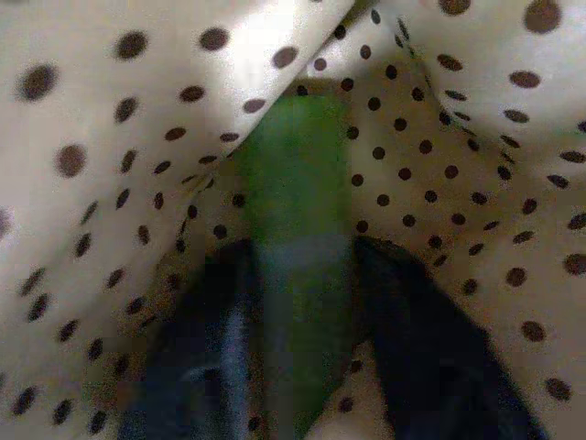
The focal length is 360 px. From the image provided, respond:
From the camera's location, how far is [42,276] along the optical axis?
6.2cm

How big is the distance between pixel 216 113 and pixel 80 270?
0.134ft

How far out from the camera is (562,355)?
0.239 feet

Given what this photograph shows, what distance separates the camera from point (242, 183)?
0.094 m

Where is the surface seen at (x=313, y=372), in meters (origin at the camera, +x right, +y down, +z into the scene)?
(0.007, 0.039, 0.093)

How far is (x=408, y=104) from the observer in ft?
0.324

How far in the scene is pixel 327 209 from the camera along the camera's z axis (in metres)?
0.089

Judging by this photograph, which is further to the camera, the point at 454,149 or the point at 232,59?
the point at 454,149

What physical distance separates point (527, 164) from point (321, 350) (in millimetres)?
70

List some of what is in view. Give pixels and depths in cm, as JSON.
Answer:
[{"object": "green marker", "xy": [298, 202], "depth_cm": 8.7}]

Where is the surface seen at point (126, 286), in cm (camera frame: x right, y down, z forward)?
(-3.7, 1.5, 8.3)

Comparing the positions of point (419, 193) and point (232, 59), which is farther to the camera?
point (419, 193)

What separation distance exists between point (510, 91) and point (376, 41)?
3.7cm

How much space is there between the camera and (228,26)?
59mm

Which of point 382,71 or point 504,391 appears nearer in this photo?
point 504,391

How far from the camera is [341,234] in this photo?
3.64 inches

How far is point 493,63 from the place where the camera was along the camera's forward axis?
0.068 metres

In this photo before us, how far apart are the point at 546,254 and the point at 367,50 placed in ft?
0.220
